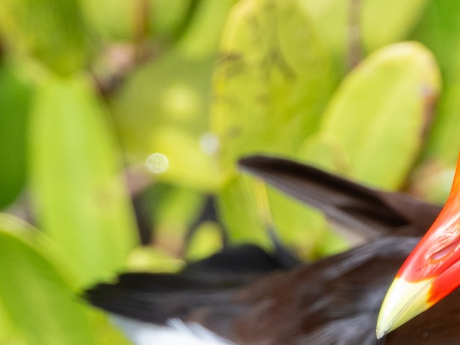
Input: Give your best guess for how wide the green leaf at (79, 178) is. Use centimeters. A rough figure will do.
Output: 2 cm
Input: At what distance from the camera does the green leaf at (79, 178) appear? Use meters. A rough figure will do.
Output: 0.34 m
